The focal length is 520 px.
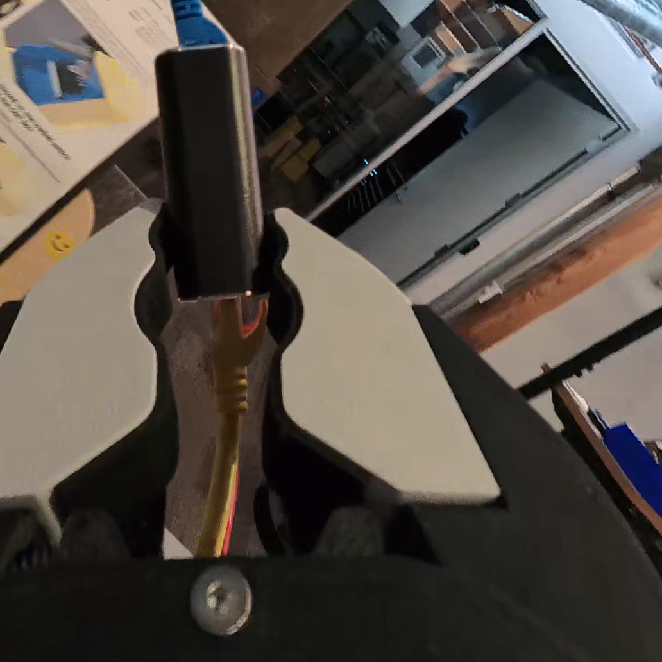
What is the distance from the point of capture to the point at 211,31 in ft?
0.357

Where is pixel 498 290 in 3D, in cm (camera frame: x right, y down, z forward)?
(84.4, -25.9, 298.1)

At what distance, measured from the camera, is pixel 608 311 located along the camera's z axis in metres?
5.139

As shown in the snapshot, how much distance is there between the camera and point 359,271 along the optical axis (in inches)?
4.11

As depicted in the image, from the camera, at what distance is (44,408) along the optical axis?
0.071 meters

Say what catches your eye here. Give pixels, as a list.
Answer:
- yellow cord [228,424]

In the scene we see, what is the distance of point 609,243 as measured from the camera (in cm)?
278.5

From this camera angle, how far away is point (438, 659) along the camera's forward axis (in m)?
0.055

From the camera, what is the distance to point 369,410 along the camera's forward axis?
0.261 ft

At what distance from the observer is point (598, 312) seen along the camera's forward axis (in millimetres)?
5144
